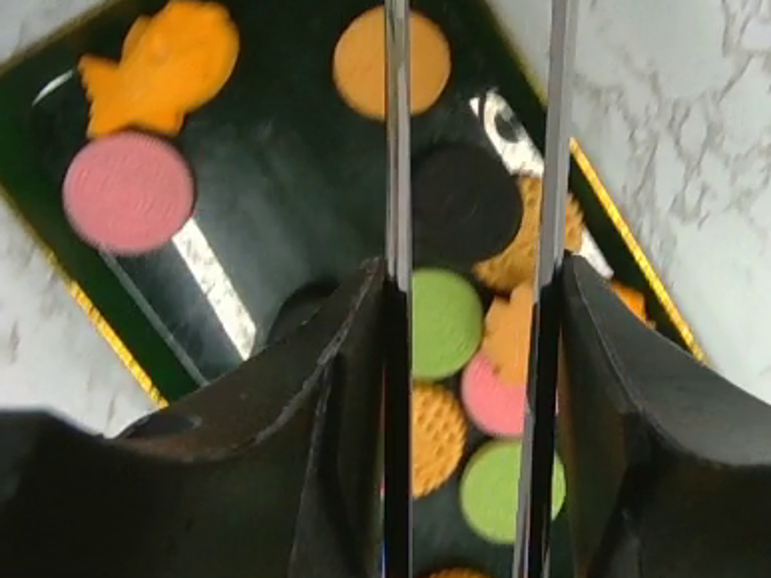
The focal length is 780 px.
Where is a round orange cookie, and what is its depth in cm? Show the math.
Position in the image: (437, 411)
Endpoints: (440, 387), (440, 485)
Span in the image = 485 - 387 = 98 px
Real span ≈ 4.0 cm
Distance = focal length · real span / span in the image = 780 · 4.0 / 98 = 31.8 cm
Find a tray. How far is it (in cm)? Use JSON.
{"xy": [285, 162], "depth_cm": 30.0}
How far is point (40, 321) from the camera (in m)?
0.294
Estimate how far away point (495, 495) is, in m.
0.320
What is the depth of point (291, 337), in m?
0.102
